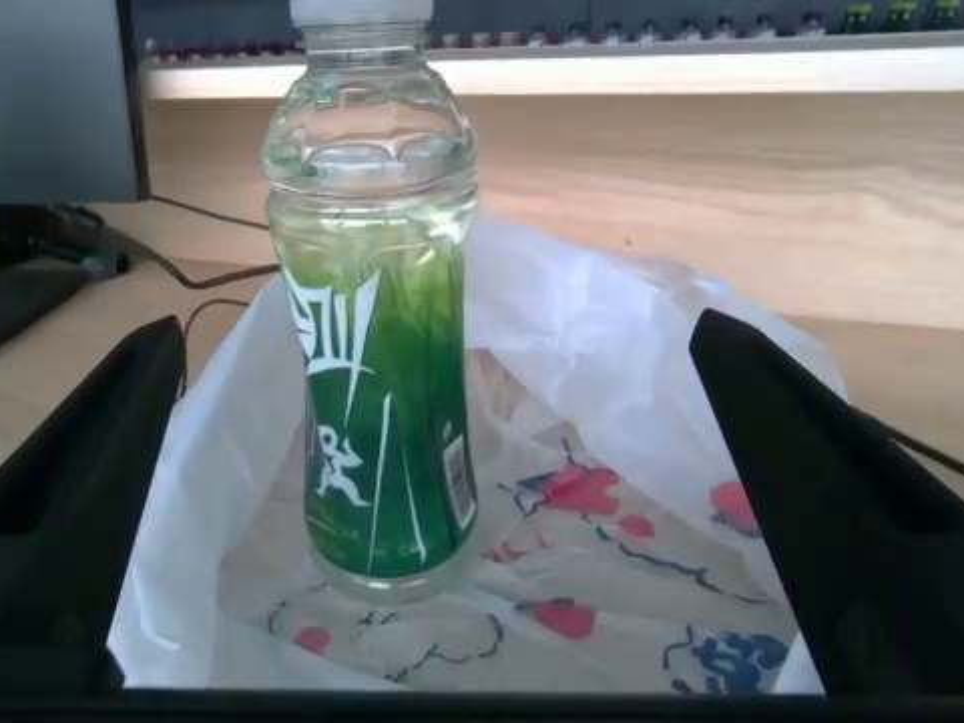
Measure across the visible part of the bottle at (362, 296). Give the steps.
True size ≈ 5.7 cm
Edge pixels: (288, 297), (463, 296)
Size in the image = √((463 - 288)² + (297 - 296)²) = 175 px
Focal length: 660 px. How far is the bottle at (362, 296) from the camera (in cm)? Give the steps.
Distance from the camera = focal length × true size / size in the image = 660 × 5.7 / 175 = 21.5 cm
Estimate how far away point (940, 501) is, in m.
0.074
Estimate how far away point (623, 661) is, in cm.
23.6
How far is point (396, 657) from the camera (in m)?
0.239
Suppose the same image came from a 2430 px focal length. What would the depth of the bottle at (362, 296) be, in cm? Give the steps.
Distance from the camera = focal length × true size / size in the image = 2430 × 5.7 / 175 = 79.1 cm
